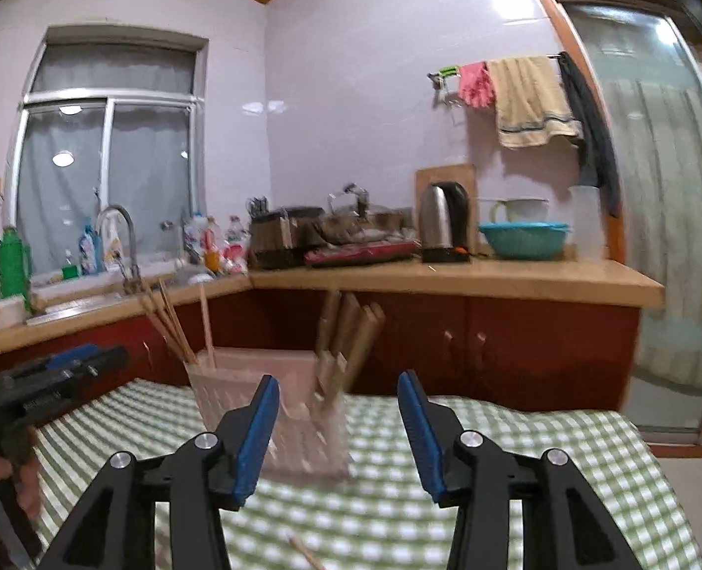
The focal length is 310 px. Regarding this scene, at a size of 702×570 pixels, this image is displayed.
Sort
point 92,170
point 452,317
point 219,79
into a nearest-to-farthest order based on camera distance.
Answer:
point 452,317 → point 92,170 → point 219,79

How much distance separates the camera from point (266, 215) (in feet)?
3.58

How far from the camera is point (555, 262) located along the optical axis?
2.255ft

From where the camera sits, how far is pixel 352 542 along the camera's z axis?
8.17 inches

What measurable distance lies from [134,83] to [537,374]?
224.1 cm

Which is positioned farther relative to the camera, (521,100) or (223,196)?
(223,196)

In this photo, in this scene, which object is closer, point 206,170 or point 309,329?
point 309,329

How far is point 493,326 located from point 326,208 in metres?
1.12

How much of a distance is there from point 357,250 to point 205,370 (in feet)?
2.16

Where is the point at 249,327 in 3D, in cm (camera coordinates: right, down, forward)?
(-35.0, 14.4, 100.3)

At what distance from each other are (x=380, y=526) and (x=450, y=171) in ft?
3.70

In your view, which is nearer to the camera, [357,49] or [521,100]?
[521,100]

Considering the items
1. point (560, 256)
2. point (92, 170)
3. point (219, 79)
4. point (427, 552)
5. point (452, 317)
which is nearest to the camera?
point (427, 552)

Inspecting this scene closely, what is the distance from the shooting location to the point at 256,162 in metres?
1.65

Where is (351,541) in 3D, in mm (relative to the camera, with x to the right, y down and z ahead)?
(3, 237, 208)

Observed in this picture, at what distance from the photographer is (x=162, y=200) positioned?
4.537 feet

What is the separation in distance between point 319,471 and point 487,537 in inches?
11.61

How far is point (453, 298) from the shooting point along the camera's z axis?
593 millimetres

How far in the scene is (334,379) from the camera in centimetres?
25.0

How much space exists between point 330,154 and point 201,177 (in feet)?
2.29

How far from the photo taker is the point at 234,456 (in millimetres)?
70

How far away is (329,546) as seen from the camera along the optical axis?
20.3cm

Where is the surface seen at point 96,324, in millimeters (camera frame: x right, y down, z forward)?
(-665, 91, 588)
